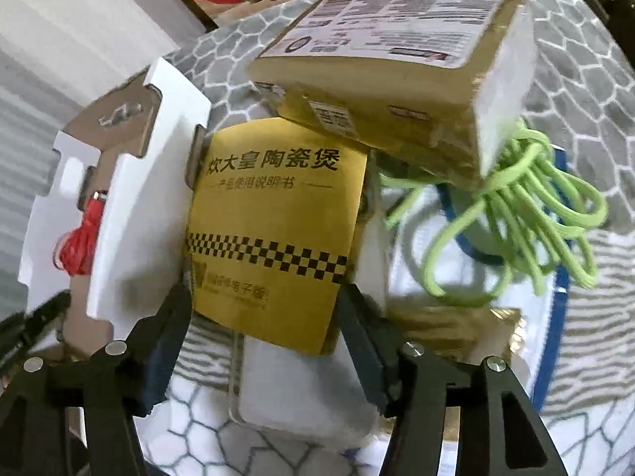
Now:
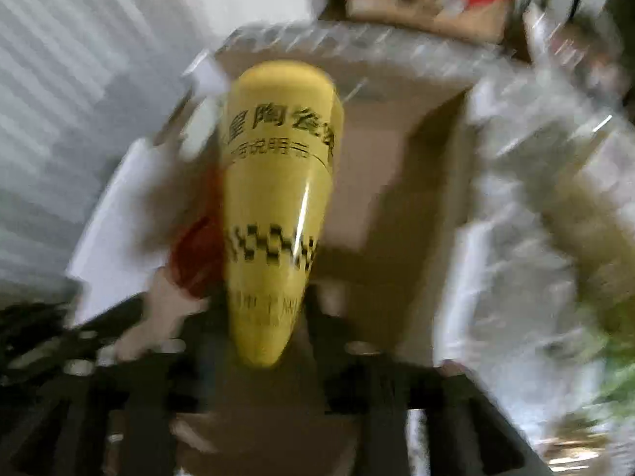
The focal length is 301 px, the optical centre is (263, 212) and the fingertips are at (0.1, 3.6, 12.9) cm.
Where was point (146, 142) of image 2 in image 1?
[39, 196]
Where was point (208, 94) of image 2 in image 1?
[71, 153]
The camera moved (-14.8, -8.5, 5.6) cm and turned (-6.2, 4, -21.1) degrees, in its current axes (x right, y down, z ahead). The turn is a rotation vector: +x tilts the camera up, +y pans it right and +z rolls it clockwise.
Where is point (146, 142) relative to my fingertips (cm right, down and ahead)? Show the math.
Match in image 1: (39, 196)
Lens distortion: too large to triangulate
Depth by eye ≈ 16.9 cm
Right of the camera ≈ -7.1 cm
Down from the camera ≈ -4.2 cm
Offset = (right, down, depth) − fingertips = (-7.1, -4.2, 16.9) − (0.1, 3.6, 12.9) = (-7.2, -7.8, 4.0) cm
Would the fingertips close on that exact spot? no
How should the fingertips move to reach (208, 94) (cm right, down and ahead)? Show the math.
Match in image 1: (71, 153)
Lens distortion: too large to triangulate
Depth by eye ≈ 19.5 cm
Right of the camera ≈ -3.8 cm
Down from the camera ≈ -8.2 cm
Offset = (right, down, depth) − fingertips = (-3.8, -8.2, 19.5) − (0.1, 3.6, 12.9) = (-3.9, -11.8, 6.6) cm
Would the fingertips close on that exact spot? no
